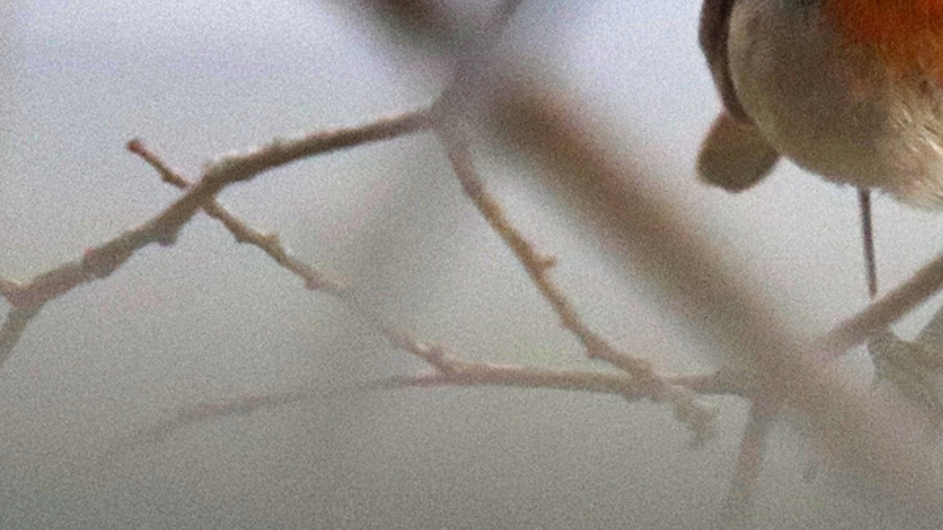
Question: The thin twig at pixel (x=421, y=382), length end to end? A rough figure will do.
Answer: 3 inches

